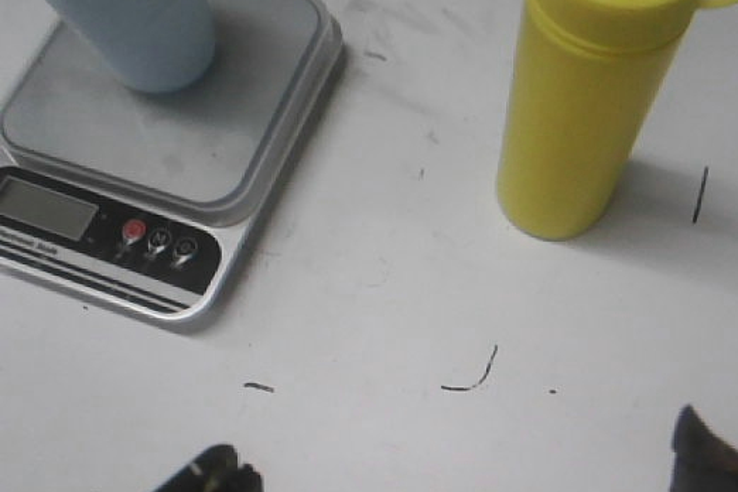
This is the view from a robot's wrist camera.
Input: If the cup at (149, 26)'s image x-coordinate (increasing rightward) were mistakenly reported using the bottle at (598, 37)'s, would the value be too large or too small?
Output: Too large.
Input: If this photo were printed on thin paper and viewed from the front, which side would the scale at (136, 192) be on, right or left?
Output: Left.
Input: If a vertical crop line were drawn between the bottle at (598, 37) and the cup at (149, 26), which side, right or left, should you keep to retain the bottle at (598, 37)?
Output: Right.
